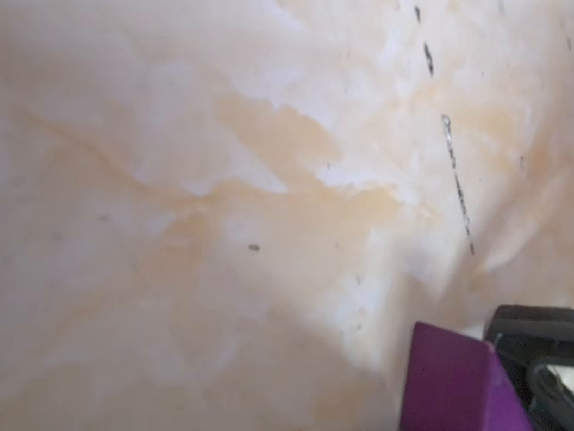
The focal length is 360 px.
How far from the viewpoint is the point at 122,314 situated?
0.077m

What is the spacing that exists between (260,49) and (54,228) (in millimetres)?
51

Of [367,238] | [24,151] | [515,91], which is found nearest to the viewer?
[24,151]

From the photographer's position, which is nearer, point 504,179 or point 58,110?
point 58,110

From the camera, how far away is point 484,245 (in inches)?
4.34

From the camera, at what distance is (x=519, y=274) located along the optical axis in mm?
116

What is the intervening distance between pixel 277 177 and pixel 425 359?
0.060 metres

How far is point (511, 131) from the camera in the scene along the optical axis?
116 millimetres

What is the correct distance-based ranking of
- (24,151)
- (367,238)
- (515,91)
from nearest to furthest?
(24,151)
(367,238)
(515,91)

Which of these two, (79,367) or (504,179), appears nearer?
(79,367)

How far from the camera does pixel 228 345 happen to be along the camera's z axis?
83mm

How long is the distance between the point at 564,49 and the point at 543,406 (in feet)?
0.417

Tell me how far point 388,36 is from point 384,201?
42 mm

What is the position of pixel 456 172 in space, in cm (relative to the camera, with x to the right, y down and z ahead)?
(5.3, -1.3, 10.7)

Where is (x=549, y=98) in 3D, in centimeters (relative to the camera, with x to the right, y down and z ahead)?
(10.0, -4.3, 12.4)

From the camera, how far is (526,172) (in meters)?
0.119

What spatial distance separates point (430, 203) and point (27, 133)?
3.47 inches

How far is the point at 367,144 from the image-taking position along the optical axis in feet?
0.316

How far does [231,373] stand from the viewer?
8.3 cm

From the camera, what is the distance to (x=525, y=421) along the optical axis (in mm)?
80

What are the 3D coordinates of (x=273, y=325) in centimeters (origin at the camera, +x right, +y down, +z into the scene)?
(-0.2, 2.4, 8.6)

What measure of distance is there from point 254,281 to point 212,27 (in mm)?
50

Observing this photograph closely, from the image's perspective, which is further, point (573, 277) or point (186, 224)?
point (573, 277)
